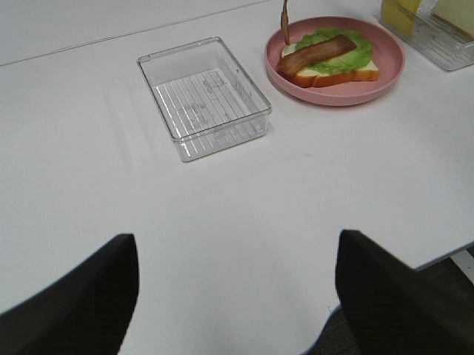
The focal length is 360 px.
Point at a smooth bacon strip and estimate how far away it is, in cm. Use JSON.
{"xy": [339, 44], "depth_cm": 56.4}
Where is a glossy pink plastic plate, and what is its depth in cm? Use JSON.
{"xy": [387, 57], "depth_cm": 57.2}
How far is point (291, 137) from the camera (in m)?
0.49
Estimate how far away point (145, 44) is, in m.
0.65
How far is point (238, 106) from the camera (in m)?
0.54
